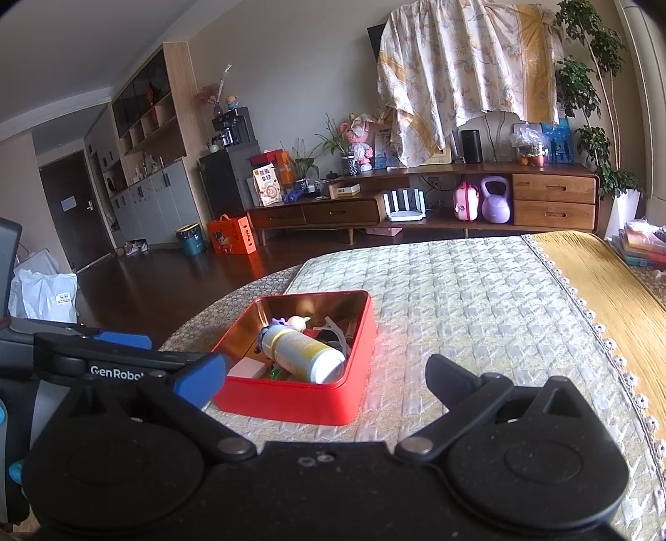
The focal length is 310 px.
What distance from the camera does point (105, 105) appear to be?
296.7cm

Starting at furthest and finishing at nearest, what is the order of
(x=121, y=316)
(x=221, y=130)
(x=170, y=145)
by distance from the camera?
1. (x=170, y=145)
2. (x=221, y=130)
3. (x=121, y=316)

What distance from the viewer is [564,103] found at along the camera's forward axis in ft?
3.547

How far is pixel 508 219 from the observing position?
59.04 inches

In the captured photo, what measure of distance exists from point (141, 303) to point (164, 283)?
31.9 cm

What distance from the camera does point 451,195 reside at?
187.4 centimetres

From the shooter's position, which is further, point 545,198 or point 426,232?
point 426,232

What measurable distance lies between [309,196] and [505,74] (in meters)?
1.614

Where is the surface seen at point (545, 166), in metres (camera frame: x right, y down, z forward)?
(1.242, -0.671, 1.345)

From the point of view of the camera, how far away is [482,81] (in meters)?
1.322

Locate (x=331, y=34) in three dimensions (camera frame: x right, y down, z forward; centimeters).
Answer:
(2.9, -178.8, 168.8)

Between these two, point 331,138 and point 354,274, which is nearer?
point 354,274

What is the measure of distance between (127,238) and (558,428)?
5.312 m

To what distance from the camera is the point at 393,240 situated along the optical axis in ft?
6.870

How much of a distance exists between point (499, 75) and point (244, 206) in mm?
2133

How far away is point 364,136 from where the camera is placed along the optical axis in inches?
77.37

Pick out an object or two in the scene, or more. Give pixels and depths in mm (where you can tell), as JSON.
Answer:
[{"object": "yellow runner", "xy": [604, 283]}, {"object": "red tin box", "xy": [291, 400], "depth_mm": 299}, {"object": "bottle", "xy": [306, 352], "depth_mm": 305}, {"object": "patterned cloth", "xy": [466, 63], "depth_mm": 1326}]

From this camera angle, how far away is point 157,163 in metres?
3.214
